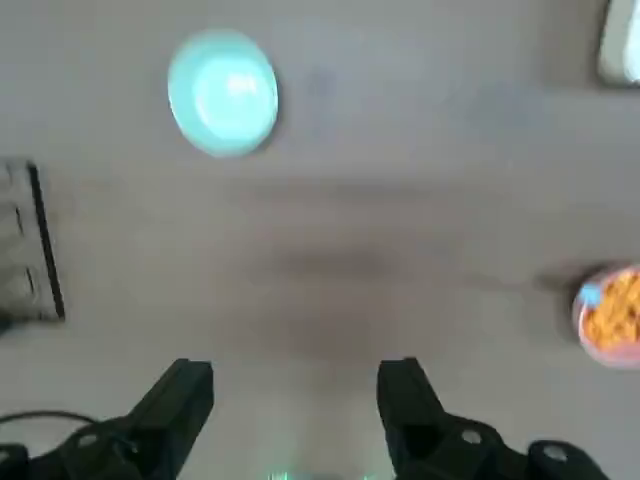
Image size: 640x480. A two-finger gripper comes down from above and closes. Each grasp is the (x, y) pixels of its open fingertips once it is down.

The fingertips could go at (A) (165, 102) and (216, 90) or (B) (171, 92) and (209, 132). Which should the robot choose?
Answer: A

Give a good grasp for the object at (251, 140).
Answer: [[233, 68], [238, 32]]

